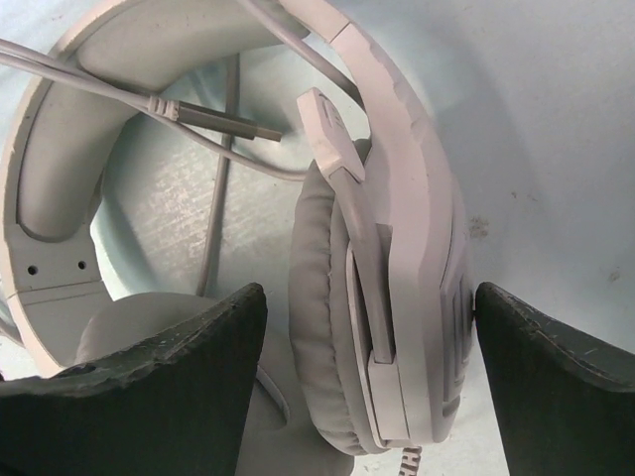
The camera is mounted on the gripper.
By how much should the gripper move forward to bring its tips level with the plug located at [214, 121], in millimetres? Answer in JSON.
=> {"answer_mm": 75}
